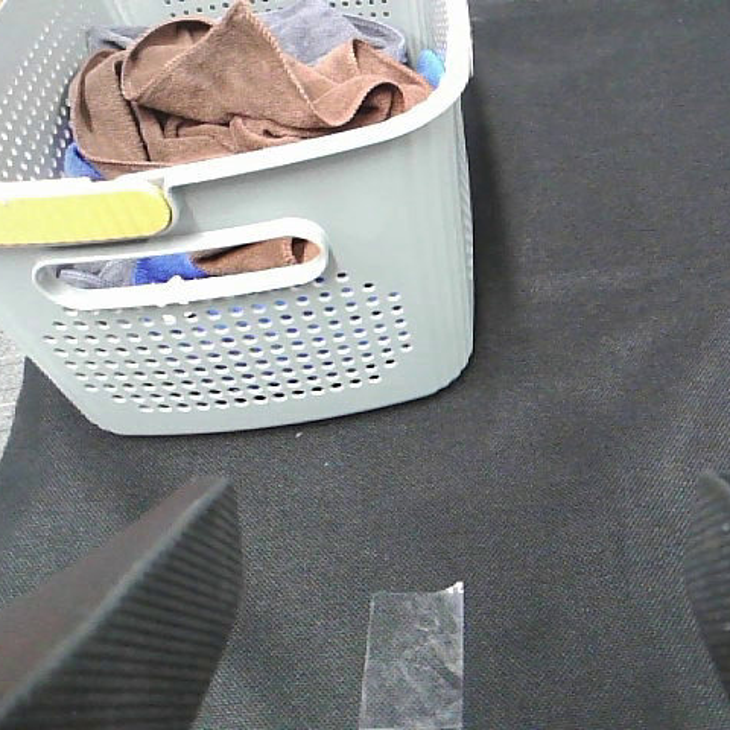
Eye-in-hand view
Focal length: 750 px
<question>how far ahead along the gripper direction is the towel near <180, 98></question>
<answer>Looks like 38.4 cm.</answer>
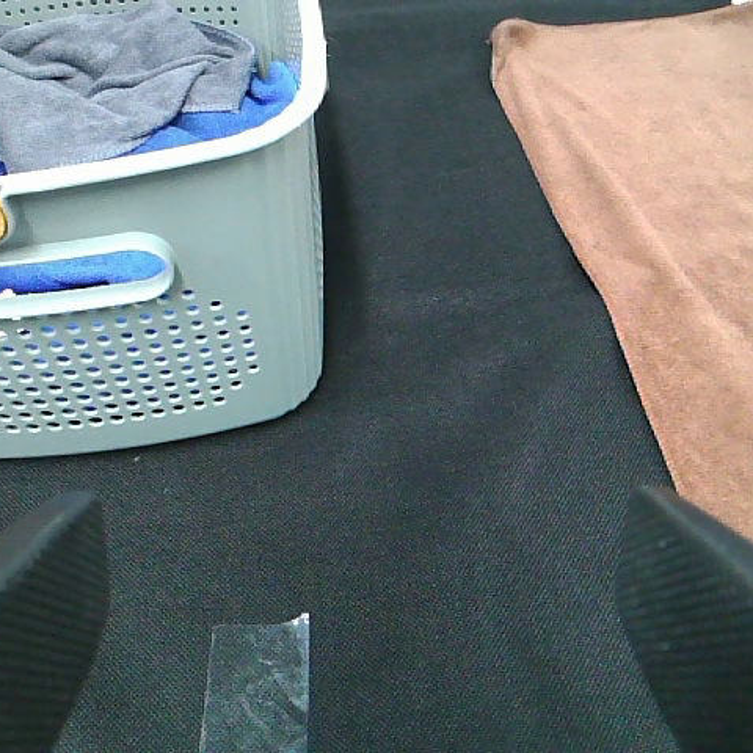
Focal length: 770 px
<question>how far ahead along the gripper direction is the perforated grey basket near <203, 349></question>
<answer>Looks like 23.6 cm.</answer>
